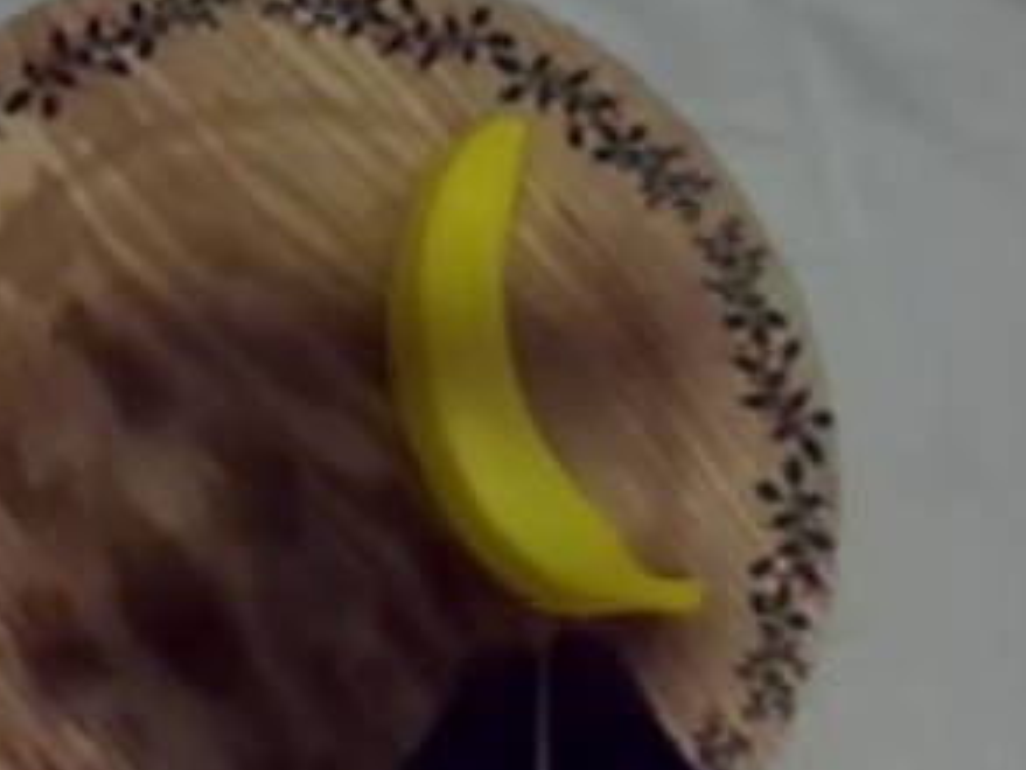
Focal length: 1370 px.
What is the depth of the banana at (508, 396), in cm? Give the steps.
Real size ≈ 12.1 cm
Edge pixels: (428, 184), (591, 613)
Size in pixels = √((591 − 428)² + (613 − 184)²) = 459 px
Distance = focal length × real size / size in pixels = 1370 × 12.1 / 459 = 36.1 cm
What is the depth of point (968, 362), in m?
0.42
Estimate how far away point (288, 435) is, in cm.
36.0
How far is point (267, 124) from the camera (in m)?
0.38
